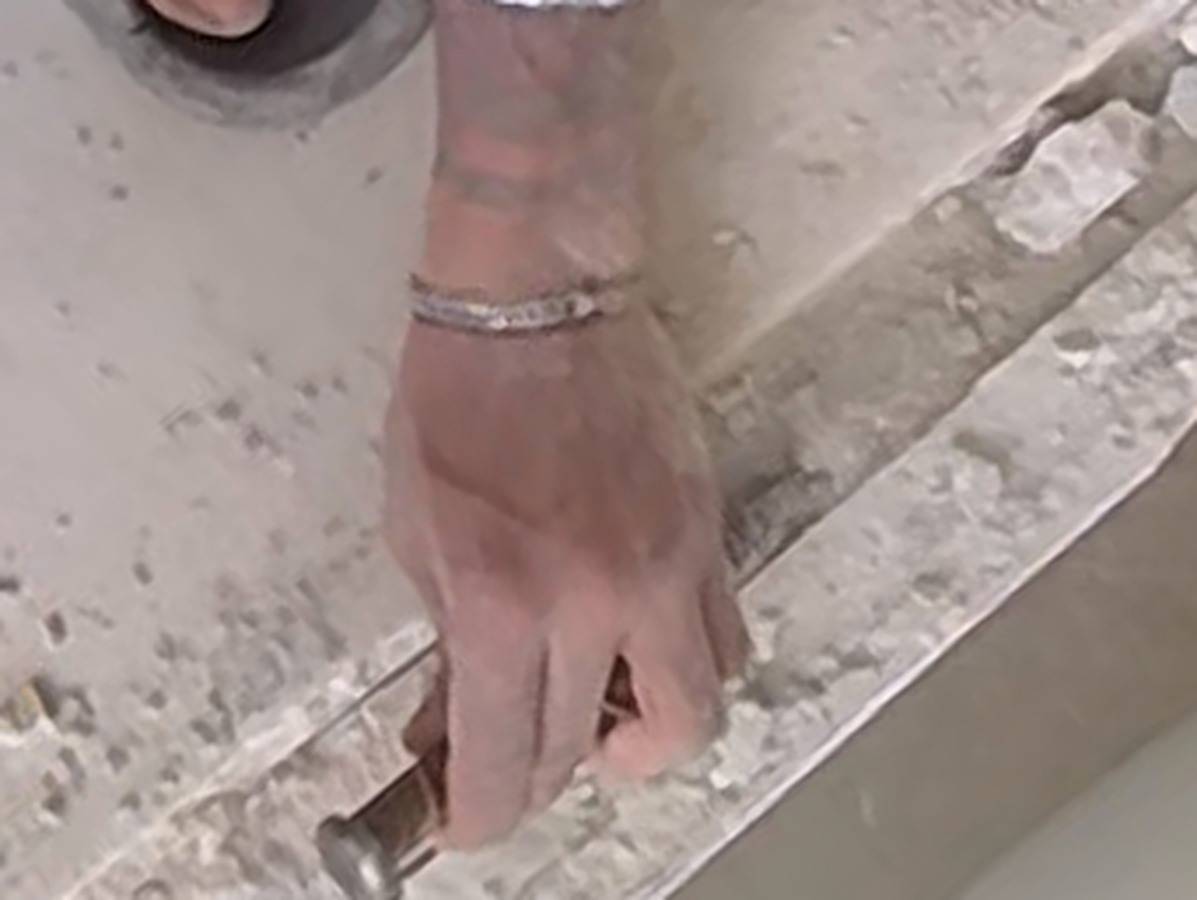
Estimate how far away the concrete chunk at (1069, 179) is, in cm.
59.8
